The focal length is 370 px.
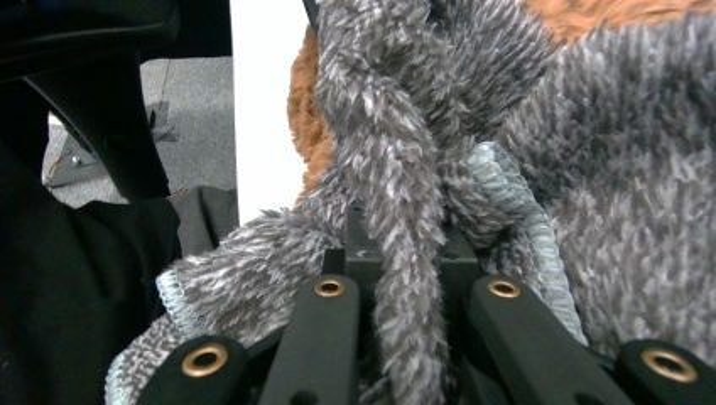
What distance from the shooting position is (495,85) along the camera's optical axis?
0.346ft

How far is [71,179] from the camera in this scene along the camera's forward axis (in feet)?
3.887

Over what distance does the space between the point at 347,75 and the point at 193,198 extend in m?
0.334

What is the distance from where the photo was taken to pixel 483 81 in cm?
10.4

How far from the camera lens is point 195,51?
1201 millimetres

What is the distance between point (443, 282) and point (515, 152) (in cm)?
4.3

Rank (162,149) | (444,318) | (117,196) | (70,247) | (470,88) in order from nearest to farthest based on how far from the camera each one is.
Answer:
1. (444,318)
2. (470,88)
3. (70,247)
4. (117,196)
5. (162,149)

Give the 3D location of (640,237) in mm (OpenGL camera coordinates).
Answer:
(70, -9, -90)

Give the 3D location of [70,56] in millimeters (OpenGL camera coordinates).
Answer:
(-255, 130, -323)

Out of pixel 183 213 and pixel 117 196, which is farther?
pixel 117 196

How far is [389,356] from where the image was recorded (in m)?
0.069

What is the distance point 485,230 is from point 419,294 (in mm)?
33

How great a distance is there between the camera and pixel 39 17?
31.5 centimetres

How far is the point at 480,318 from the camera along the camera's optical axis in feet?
0.216

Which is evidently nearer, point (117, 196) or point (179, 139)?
point (117, 196)

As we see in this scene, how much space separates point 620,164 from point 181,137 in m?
1.396

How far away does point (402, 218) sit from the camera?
78mm
